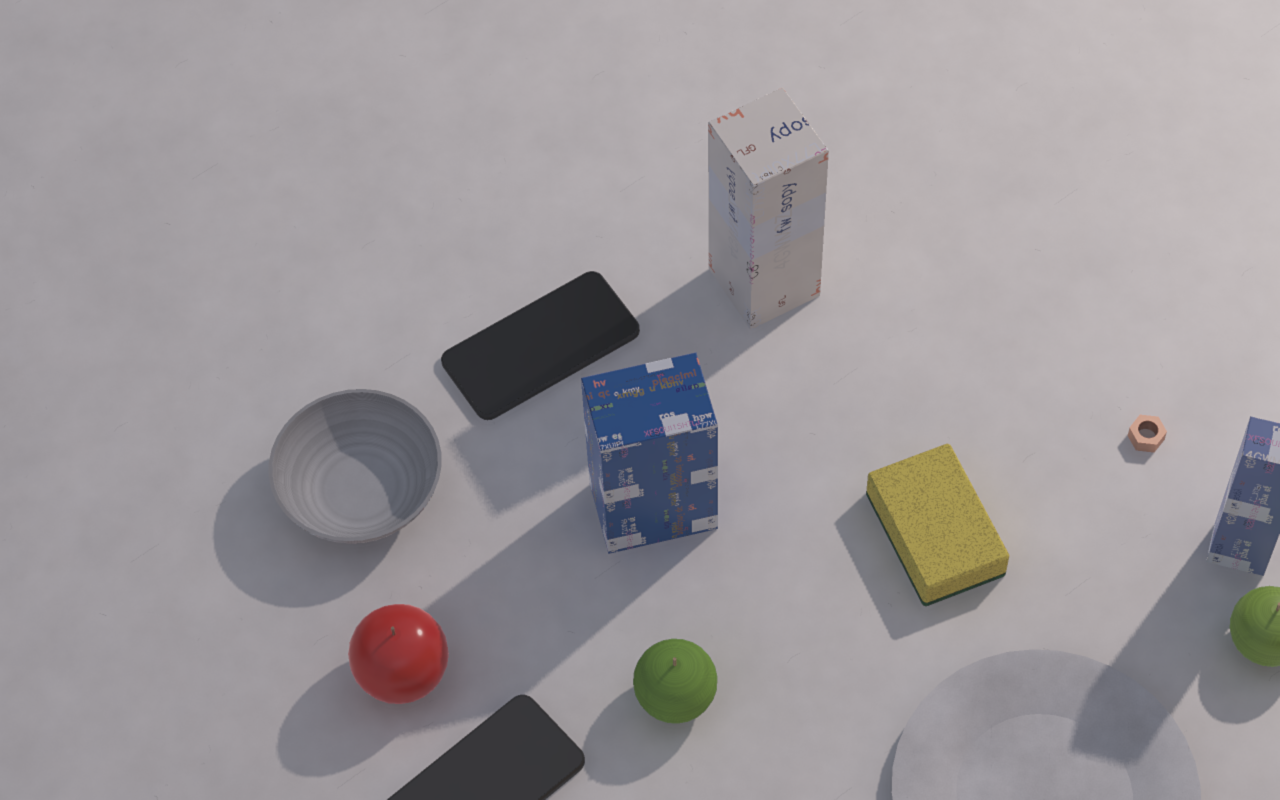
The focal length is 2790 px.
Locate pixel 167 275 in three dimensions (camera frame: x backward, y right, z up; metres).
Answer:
(-2.326, -0.394, 0.104)

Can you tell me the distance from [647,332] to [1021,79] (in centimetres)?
40.9

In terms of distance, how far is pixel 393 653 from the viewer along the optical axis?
207.2cm

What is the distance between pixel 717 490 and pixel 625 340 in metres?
0.194

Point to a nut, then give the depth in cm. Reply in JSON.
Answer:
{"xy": [1150, 425], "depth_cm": 222.4}

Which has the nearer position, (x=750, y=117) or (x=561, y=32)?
(x=750, y=117)

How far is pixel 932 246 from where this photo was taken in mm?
2322

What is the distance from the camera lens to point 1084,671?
2111mm

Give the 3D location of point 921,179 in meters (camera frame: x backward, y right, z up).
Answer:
(-2.356, 0.238, 0.186)

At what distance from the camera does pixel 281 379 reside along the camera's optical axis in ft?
7.455

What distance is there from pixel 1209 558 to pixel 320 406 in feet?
2.320

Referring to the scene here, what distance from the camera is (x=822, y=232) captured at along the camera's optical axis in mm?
2217

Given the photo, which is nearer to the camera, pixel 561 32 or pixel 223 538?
pixel 223 538

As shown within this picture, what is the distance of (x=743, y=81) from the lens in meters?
2.412

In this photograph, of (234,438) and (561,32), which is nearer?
(234,438)

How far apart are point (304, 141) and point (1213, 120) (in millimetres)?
777

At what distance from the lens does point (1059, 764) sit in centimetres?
208.3

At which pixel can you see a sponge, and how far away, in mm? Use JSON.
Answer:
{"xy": [937, 524], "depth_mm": 2154}

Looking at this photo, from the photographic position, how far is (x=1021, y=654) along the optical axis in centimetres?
211.7
